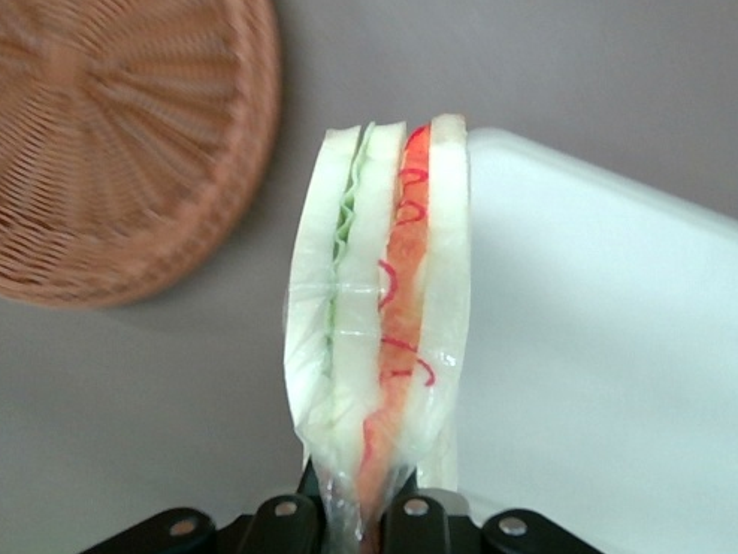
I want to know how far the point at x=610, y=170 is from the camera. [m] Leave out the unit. 0.356
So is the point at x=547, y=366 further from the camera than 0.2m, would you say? Yes.
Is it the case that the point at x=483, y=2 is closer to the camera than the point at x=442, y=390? No.
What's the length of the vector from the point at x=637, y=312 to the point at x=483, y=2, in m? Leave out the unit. 0.222
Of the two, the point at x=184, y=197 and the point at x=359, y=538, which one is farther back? point at x=184, y=197
